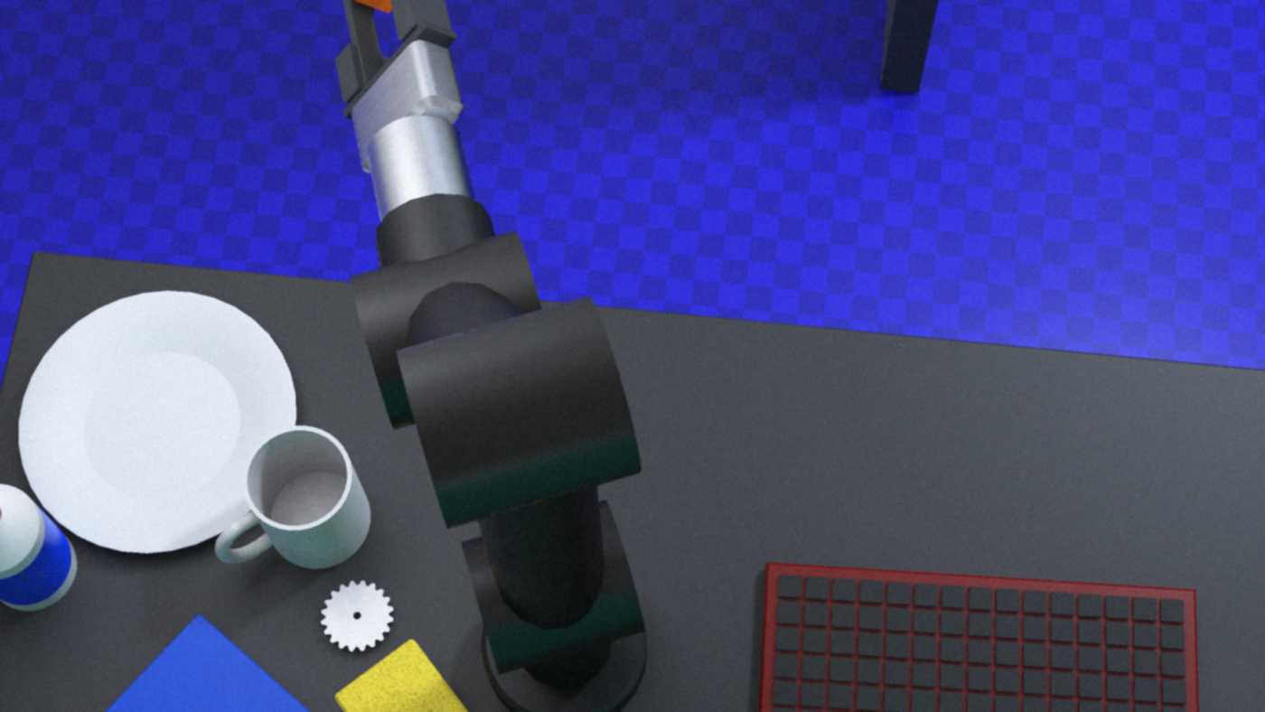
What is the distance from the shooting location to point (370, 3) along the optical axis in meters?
1.314

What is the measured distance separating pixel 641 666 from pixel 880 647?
0.167 meters

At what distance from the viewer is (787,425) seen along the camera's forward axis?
1.549 meters

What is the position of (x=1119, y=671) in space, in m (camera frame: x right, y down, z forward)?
(0.336, 0.218, 1.461)

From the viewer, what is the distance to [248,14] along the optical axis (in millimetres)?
2531

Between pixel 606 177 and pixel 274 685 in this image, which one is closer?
pixel 274 685

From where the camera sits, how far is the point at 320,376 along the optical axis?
1.571 meters

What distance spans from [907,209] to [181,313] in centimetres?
107.4

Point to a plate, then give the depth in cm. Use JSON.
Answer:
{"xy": [153, 419], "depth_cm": 155.6}

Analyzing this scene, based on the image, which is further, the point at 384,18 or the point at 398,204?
the point at 384,18

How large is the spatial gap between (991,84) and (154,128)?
978 millimetres

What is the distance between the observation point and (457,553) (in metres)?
1.519

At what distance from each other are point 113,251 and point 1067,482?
1.288 m

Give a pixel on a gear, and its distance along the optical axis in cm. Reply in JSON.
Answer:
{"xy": [353, 606], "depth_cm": 149.8}

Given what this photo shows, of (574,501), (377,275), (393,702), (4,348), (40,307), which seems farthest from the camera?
(4,348)

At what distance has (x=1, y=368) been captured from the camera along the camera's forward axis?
7.775 feet

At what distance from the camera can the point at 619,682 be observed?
56.95 inches

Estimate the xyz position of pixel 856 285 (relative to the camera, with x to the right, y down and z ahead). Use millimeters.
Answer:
(252, -80, 2387)

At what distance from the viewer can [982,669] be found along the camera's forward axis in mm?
1463
